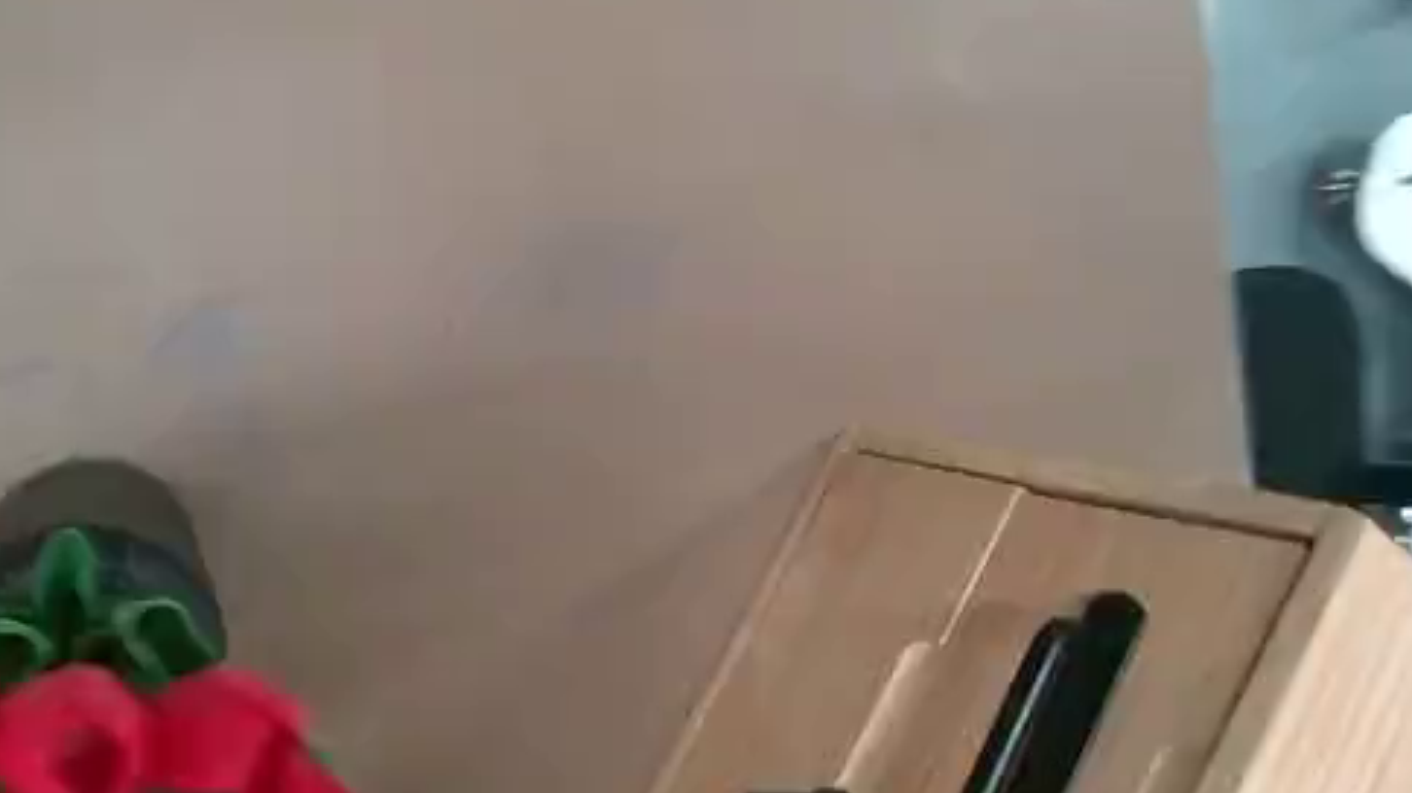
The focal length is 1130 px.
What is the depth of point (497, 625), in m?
0.638
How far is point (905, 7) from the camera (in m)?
0.685
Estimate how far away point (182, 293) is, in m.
0.553
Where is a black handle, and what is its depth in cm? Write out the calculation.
Position in the image: (1075, 660)
Opposite edges: (982, 750), (1067, 788)
Size in pixels = √((1067 - 982)² + (788 - 750)²) = 93 px
Real size ≈ 4.0 cm
Depth = focal length · real size / size in pixels = 1130 · 4.0 / 93 = 48.6 cm
